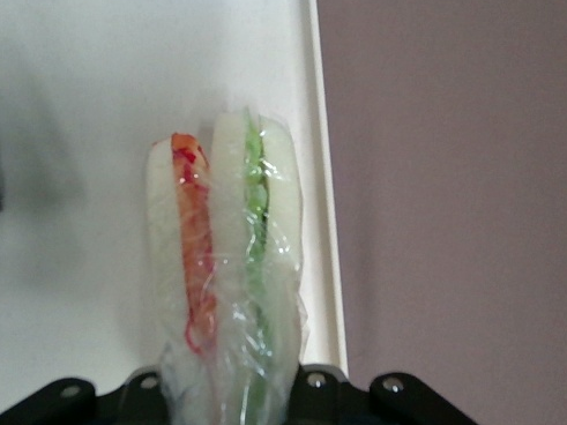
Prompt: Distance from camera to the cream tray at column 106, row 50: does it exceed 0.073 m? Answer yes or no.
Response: Yes

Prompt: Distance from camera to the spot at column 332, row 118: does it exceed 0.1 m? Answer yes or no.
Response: Yes

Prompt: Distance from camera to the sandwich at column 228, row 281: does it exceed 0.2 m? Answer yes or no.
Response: No

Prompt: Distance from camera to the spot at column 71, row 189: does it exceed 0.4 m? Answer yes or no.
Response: No

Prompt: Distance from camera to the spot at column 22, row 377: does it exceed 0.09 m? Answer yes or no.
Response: Yes

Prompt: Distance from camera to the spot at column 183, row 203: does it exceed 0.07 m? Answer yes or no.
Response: Yes

